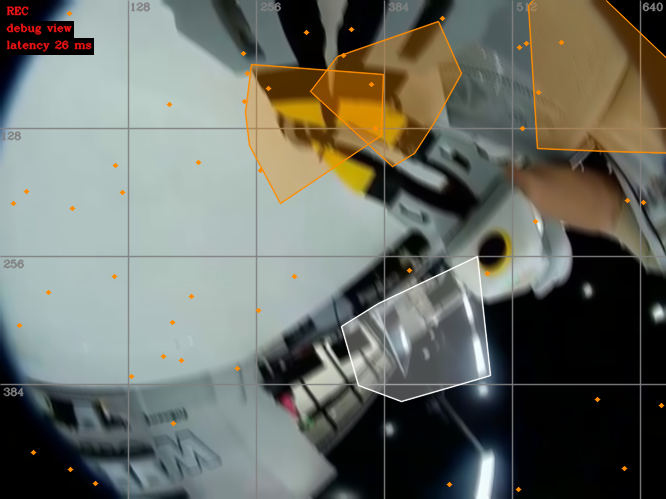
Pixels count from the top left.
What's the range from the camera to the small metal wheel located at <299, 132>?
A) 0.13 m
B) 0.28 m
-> A)
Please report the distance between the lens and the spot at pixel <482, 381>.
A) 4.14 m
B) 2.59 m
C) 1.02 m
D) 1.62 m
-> D)
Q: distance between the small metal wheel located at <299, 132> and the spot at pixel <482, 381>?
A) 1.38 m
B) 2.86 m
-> B)
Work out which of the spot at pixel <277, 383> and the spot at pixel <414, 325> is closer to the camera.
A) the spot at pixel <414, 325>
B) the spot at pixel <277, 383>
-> B)
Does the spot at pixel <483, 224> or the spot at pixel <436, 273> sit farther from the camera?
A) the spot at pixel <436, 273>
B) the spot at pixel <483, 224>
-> A)
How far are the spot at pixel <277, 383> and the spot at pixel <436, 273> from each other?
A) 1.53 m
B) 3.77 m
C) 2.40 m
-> C)
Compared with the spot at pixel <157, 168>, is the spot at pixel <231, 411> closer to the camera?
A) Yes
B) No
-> B)
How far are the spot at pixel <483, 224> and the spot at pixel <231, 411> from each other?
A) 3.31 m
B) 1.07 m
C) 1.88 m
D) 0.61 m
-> C)
